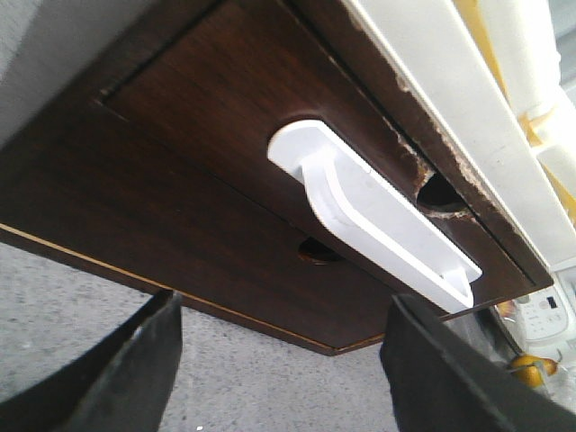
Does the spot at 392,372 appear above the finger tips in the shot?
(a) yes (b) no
b
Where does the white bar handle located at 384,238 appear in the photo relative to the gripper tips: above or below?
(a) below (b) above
b
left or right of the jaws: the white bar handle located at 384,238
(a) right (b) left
a
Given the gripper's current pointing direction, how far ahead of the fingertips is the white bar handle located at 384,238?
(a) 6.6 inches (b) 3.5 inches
b
